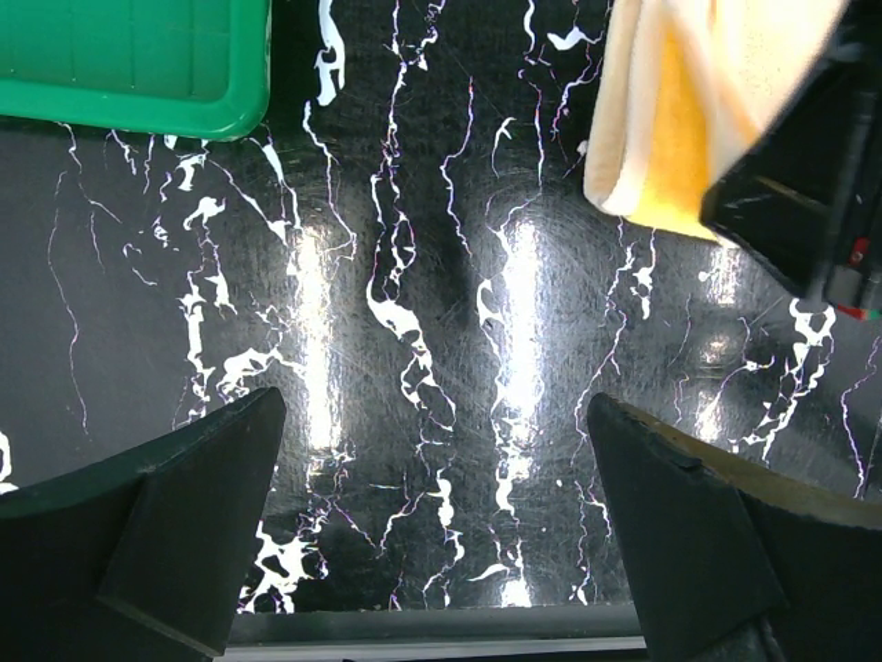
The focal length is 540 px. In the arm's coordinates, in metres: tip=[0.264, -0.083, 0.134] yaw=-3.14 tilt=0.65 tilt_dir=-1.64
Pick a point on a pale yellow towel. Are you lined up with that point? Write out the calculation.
Pale yellow towel: at (699, 76)
Going straight down, the gripper lands at: (425, 320)
Gap right in the picture ≈ 0.116 m
Gap up in the picture ≈ 0.112 m
Picture right, in the arm's axes = (cos(yaw), sin(yaw)) = (cos(-3.14), sin(-3.14)) = (-1.000, -0.002)
Picture up, in the arm's axes = (-sin(yaw), cos(yaw)) = (0.002, -1.000)
Move = gap right × picture right + gap up × picture up = 0.116 × (-1.000, -0.002) + 0.112 × (0.002, -1.000) = (-0.116, -0.112) m
Target = tip + move = (0.264, -0.083) + (-0.116, -0.112) = (0.148, -0.195) m
Length of the move = √((-0.116)² + (-0.112)²) = 0.161 m
Lined up (within 0.02 m)? 0.161 ≥ 0.02, so no
